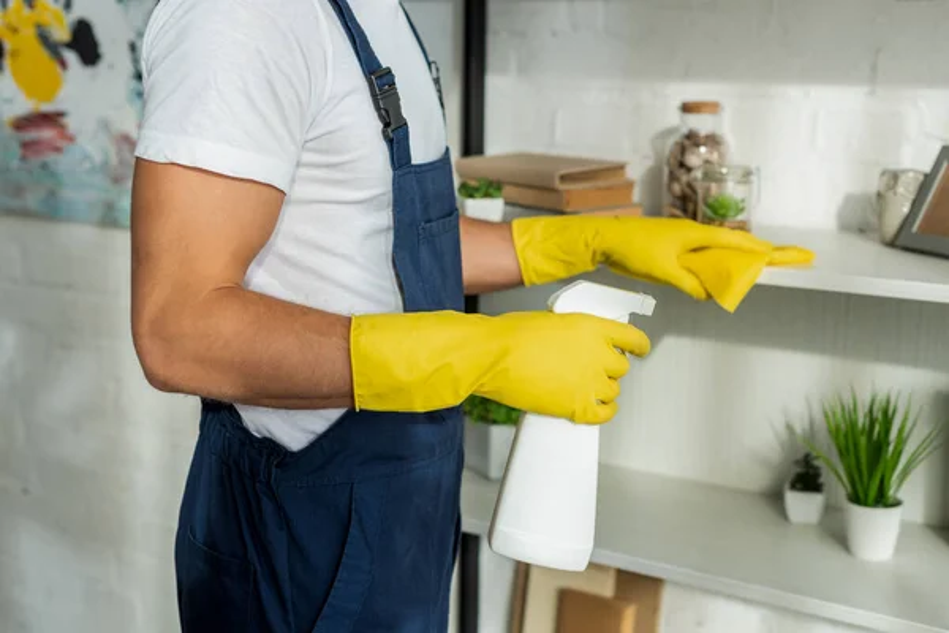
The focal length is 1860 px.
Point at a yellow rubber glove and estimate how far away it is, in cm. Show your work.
Location: (492, 363)
Opposite edges: (353, 360), (644, 353)
Span in the image = √((644 - 353)² + (360 - 353)²) = 291 px
Actual span ≈ 24.3 cm
Depth = focal length × actual span / span in the image = 1860 × 24.3 / 291 = 155.3 cm
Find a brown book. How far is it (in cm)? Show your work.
Location: (543, 170)
Opposite edges: (456, 166), (625, 174)
Span in the image = √((625 - 456)² + (174 - 166)²) = 169 px
Actual span ≈ 18.5 cm
Depth = focal length × actual span / span in the image = 1860 × 18.5 / 169 = 203.6 cm
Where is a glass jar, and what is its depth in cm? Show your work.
Location: (693, 155)
Opposite edges: (676, 214), (709, 102)
Span in the image = √((709 - 676)² + (214 - 102)²) = 117 px
Actual span ≈ 12.6 cm
Depth = focal length × actual span / span in the image = 1860 × 12.6 / 117 = 200.3 cm
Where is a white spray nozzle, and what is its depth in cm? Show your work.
Location: (601, 301)
Opposite edges: (551, 298), (655, 306)
Span in the image = √((655 - 551)² + (306 - 298)²) = 104 px
Actual span ≈ 9.2 cm
Depth = focal length × actual span / span in the image = 1860 × 9.2 / 104 = 164.5 cm
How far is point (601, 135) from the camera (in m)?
2.151
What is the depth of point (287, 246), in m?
1.630
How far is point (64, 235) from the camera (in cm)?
254.6
